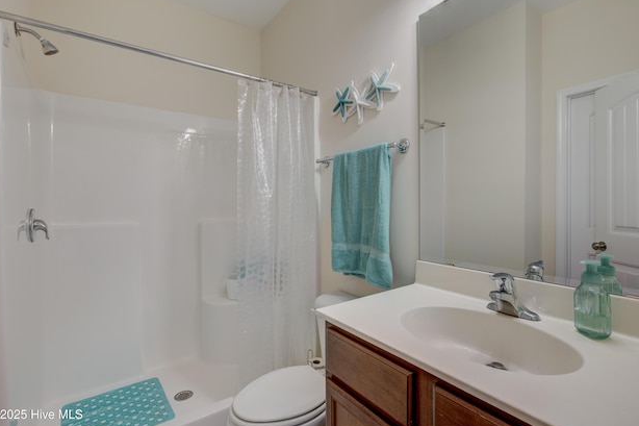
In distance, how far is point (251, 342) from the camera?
5.14 ft

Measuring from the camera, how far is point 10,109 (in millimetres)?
1096

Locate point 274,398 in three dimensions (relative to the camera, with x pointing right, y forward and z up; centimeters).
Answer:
(-17, 116, -72)

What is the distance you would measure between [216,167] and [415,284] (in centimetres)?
164

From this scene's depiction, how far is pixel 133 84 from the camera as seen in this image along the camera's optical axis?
6.62 ft

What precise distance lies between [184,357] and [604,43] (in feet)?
8.54

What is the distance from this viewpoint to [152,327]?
201cm

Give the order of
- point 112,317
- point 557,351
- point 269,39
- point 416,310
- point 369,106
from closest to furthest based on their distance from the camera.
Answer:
point 557,351 < point 416,310 < point 369,106 < point 112,317 < point 269,39

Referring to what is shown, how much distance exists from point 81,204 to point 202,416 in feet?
4.60

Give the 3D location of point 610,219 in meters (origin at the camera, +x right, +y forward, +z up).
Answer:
(0.81, 0.83, -0.02)

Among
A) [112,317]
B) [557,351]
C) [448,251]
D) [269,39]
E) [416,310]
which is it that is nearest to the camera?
[557,351]

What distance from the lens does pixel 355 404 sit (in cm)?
83

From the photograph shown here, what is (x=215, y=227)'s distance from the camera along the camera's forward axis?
86.6 inches

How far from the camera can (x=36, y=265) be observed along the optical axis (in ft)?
5.14

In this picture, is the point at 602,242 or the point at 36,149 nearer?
the point at 602,242

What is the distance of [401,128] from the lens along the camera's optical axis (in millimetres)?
1339

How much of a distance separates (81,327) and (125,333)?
0.23m

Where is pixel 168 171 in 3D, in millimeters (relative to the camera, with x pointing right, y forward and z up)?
(-1045, 2072, 288)

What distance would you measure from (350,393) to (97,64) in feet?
7.68

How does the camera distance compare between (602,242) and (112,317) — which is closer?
(602,242)

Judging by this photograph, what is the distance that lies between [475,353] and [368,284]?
0.64m

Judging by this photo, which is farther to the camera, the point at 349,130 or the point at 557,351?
the point at 349,130

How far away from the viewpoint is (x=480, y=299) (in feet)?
3.46
